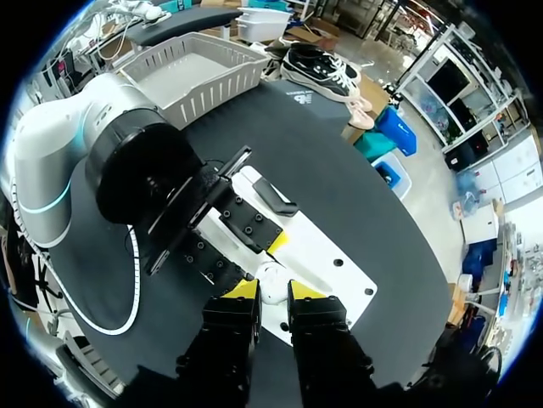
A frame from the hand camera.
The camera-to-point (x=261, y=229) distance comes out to 13 centimeters.
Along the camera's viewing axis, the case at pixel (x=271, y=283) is 11 centimeters out.
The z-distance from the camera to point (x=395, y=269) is 27 centimeters.
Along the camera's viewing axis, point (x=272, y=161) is 28 centimeters out.
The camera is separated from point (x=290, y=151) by 29 centimeters.
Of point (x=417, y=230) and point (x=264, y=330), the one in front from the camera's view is point (x=264, y=330).
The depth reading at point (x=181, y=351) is 19 centimeters.
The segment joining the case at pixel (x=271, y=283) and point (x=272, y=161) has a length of 21 centimeters.
